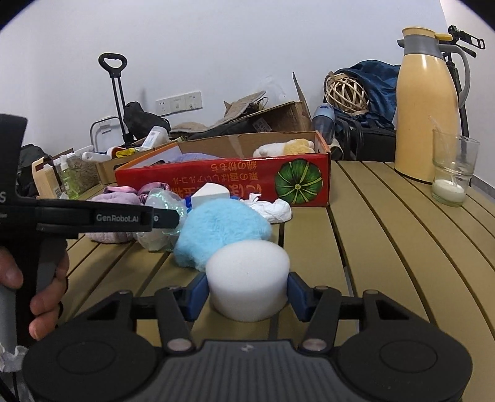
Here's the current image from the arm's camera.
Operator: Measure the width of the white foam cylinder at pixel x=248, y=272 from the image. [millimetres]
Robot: 46mm.
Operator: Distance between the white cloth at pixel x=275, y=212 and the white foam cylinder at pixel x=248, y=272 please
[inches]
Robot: 5.4in.
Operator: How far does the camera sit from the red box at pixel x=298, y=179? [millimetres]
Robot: 272mm.
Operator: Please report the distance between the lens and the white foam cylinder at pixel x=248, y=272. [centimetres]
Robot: 12.8cm.
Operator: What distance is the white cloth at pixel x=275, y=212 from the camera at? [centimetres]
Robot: 25.6cm.
